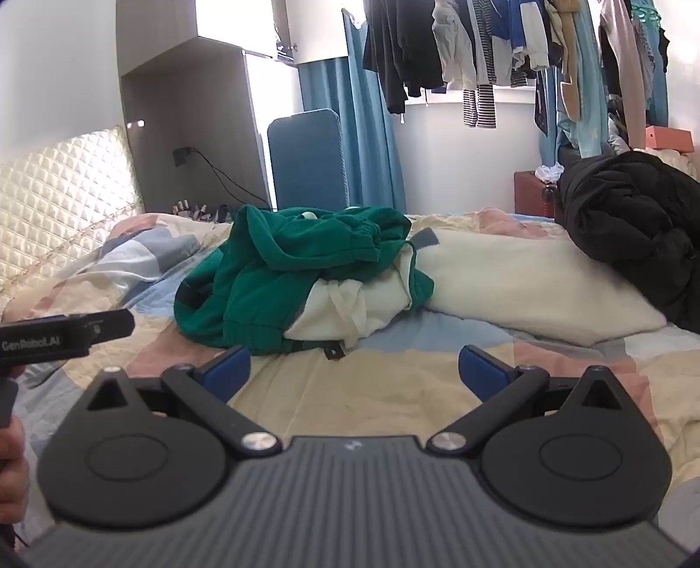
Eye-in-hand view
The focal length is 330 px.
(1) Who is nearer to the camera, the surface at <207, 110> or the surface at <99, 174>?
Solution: It's the surface at <99, 174>.
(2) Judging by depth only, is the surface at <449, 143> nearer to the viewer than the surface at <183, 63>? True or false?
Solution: False.
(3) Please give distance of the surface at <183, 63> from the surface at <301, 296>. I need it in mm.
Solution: Around 1408 millimetres, point to point.
